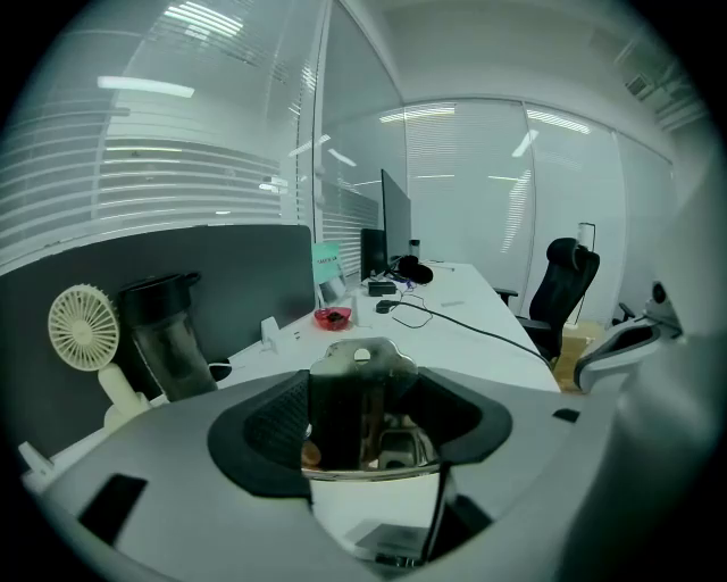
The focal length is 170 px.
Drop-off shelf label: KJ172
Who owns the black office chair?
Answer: The photo can't show who owns it.
Tell me the distance from the viewpoint to point x=303, y=218. In centimetres, please.
Answer: About 45 cm
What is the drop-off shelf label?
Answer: KJ172
the depth at point x=431, y=174, in centimetres?
Answer: About 134 cm
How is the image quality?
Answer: It's a bright but slightly soft fisheye view with dark corners and a greenish tint.
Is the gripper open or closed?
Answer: It looks open.
What's the camera's distance to the red bowl located at x=333, y=321, in centimetres?
Answer: About 41 cm
